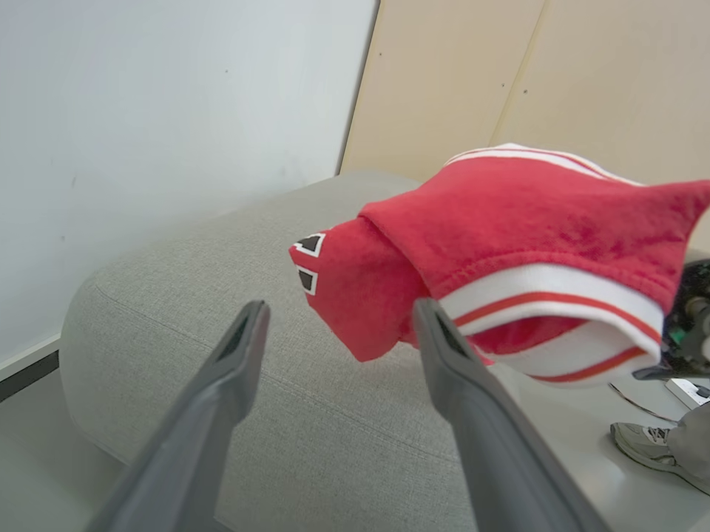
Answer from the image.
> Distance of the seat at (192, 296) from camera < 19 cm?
no
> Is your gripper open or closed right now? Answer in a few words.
It's open.
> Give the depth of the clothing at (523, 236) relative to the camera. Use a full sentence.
The clothing at (523, 236) appears at a camera distance of 14.7 cm.
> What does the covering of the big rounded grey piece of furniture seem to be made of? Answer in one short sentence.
It seems to be covered in woven fabric.
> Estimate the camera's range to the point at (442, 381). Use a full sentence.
In camera coordinates, the point at (442, 381) has a depth of 8.4 cm.
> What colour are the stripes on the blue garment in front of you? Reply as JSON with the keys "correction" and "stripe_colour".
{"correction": "The garment is red, not blue.", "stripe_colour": "white"}
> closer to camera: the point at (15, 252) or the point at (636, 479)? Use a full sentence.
Comparing the point at (15, 252) and the point at (636, 479), the smaller distance from the camera belongs to the point at (15, 252).
